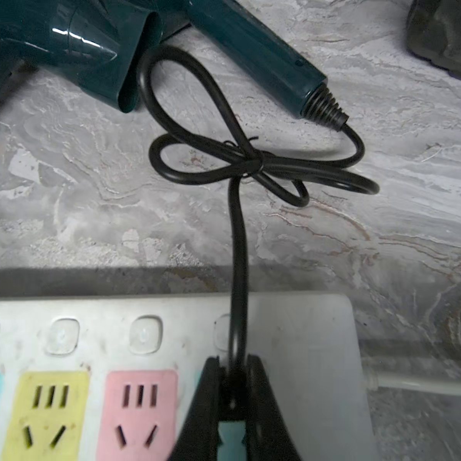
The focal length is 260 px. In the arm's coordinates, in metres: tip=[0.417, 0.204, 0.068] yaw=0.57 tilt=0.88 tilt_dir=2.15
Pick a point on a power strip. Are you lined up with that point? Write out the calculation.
Power strip: pixel (301, 330)
Spot straight below the gripper: (246, 365)
Gap right in the picture ≈ 0.027 m
Gap up in the picture ≈ 0.016 m
Picture right, in the arm's axes = (cos(yaw), sin(yaw)) = (cos(0.57), sin(0.57)) = (0.842, 0.540)
Picture up, in the arm's axes = (-sin(yaw), cos(yaw)) = (-0.540, 0.842)
Move = gap right × picture right + gap up × picture up = 0.027 × (0.842, 0.540) + 0.016 × (-0.540, 0.842) = (0.014, 0.028) m
New position = tip + move = (0.417, 0.204) + (0.014, 0.028) = (0.431, 0.232) m
Length of the move = √(0.014² + 0.028²) = 0.031 m
Lined up (within 0.02 m)? 0.031 ≥ 0.02, so no
